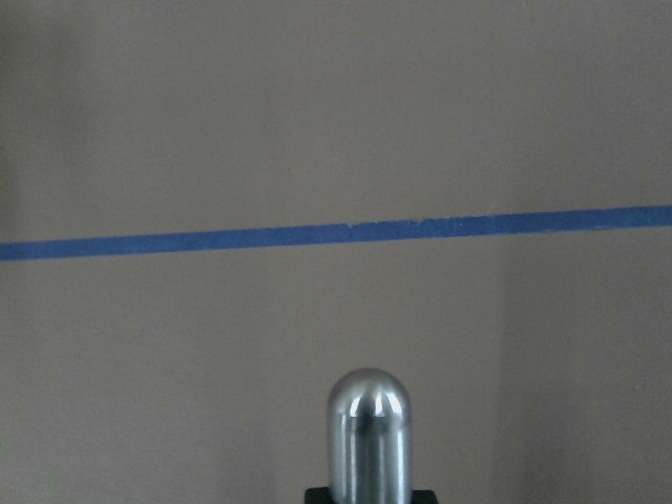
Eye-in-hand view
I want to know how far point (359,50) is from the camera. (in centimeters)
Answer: 23.6 centimeters
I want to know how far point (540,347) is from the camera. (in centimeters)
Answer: 23.8 centimeters
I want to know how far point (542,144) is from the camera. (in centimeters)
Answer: 23.1 centimeters
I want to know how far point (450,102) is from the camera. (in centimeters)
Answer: 23.4 centimeters
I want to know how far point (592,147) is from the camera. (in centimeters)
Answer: 22.9 centimeters
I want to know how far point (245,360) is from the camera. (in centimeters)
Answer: 25.4 centimeters
